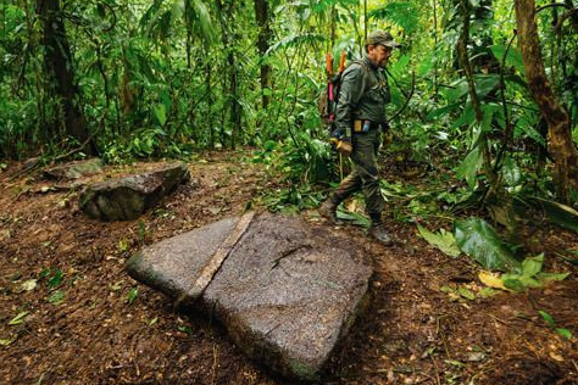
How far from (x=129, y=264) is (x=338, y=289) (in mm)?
1853

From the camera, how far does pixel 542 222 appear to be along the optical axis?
3.10 meters

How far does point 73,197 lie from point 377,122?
3905 millimetres

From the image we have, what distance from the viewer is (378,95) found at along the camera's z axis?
384cm

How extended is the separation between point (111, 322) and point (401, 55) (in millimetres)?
4904

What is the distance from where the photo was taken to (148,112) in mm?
6358

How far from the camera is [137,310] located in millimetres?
3133

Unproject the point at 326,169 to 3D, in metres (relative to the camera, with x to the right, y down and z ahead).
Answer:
(0.50, -0.31, 4.84)

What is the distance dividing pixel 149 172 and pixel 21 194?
6.71 feet

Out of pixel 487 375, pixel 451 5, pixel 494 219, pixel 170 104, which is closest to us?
pixel 487 375

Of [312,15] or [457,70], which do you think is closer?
[457,70]

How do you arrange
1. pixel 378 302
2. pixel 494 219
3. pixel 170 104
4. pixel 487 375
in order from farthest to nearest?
1. pixel 170 104
2. pixel 494 219
3. pixel 378 302
4. pixel 487 375

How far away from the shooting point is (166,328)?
9.62 feet

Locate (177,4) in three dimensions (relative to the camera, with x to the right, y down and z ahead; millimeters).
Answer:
(-1627, -2751, 5209)

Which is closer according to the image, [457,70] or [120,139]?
[457,70]

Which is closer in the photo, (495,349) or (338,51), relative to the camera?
(495,349)

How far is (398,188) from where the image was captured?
15.4 feet

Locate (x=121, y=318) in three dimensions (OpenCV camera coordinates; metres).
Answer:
(-1.41, 1.06, 3.09)

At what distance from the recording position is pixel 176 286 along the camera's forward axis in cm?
298

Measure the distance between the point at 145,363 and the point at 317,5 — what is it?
4.33 meters

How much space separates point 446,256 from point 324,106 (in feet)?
8.57

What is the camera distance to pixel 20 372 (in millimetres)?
2803

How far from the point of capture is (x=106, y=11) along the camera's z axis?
20.2 ft
